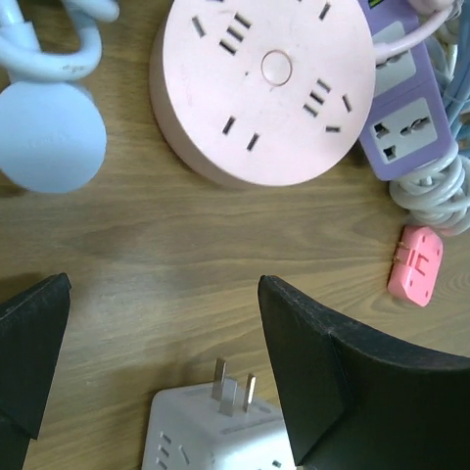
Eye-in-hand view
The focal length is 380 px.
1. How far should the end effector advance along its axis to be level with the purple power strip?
0.119 m
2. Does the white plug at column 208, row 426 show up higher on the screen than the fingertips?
no
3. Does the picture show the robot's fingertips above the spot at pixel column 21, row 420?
yes
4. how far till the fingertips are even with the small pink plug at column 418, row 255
0.112 m
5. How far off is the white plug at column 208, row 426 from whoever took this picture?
0.165 m
